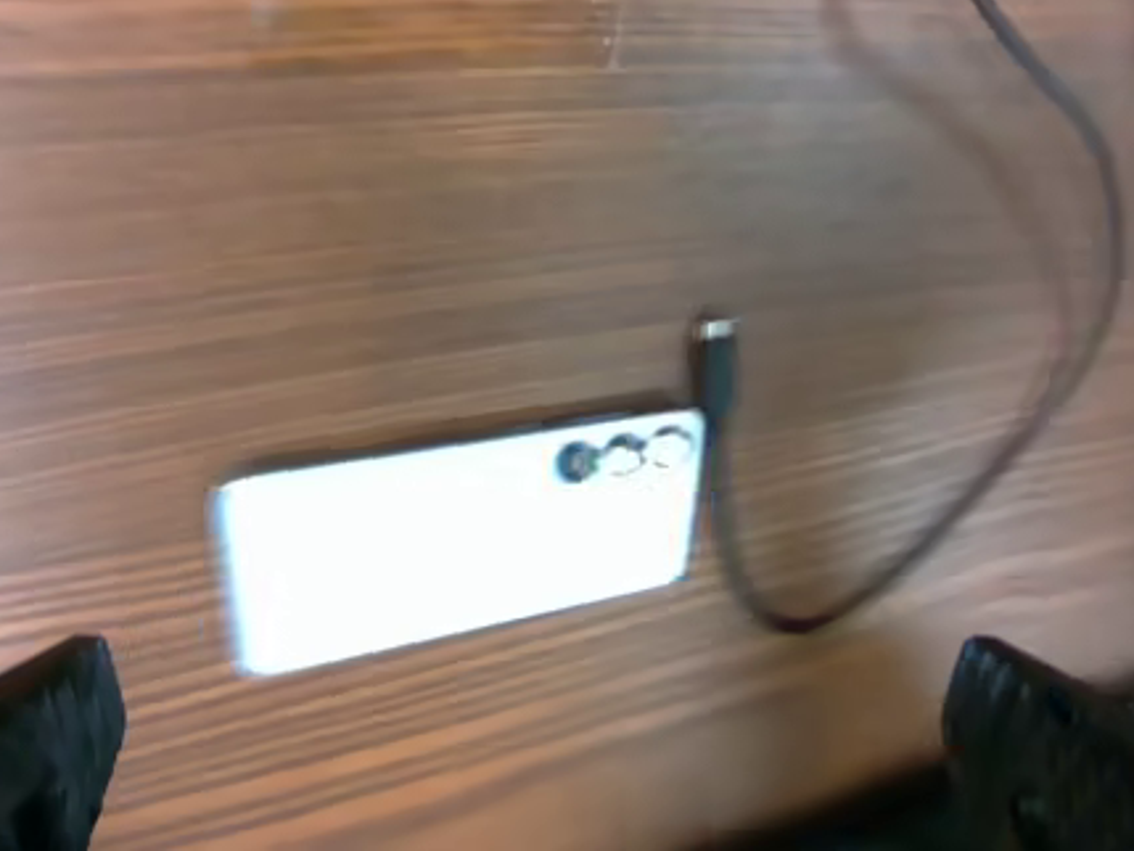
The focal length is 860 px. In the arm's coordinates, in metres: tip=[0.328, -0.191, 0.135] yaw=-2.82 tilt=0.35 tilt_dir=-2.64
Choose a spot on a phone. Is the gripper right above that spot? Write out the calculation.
Phone: at (416, 545)
Spot straight below the gripper: (350, 301)
Error right in the picture ≈ 0.014 m
Error up in the picture ≈ -0.078 m
Picture right, in the arm's axes = (cos(yaw), sin(yaw)) = (cos(-2.82), sin(-2.82)) = (-0.949, -0.316)
Picture up, in the arm's axes = (-sin(yaw), cos(yaw)) = (0.316, -0.949)
Move = error right · picture right + error up · picture up = 0.014 · (-0.949, -0.316) + (-0.078) · (0.316, -0.949) = (-0.038, 0.070) m
Goal = tip + move = (0.328, -0.191) + (-0.038, 0.070) = (0.290, -0.121) m
Distance to move = √((-0.038)² + 0.070²) = 0.080 m
Lined up (within 0.02 m)? 0.080 ≥ 0.02, so no
